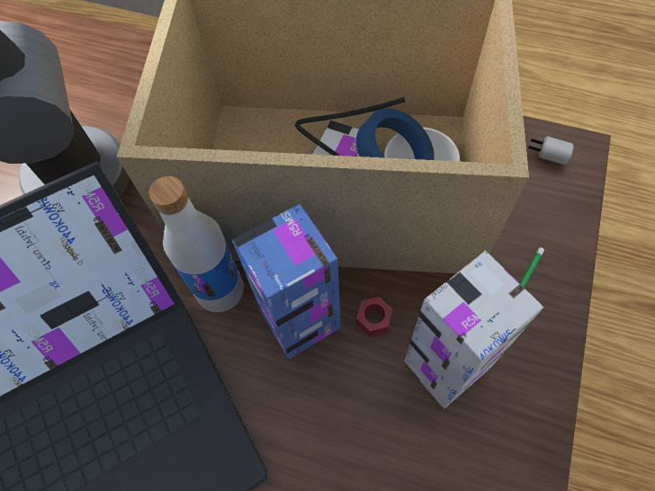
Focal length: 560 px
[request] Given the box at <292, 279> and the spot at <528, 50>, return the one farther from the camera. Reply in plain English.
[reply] My answer is the spot at <528, 50>.
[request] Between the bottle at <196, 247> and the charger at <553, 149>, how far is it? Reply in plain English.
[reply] Estimated: 19.4 in.
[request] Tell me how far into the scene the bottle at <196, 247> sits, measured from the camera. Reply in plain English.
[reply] About 21.9 in from the camera.
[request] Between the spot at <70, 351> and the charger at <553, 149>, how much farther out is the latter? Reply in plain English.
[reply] It's 4.2 in deeper.
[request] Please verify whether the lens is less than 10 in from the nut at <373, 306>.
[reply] no
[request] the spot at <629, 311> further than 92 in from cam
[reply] no
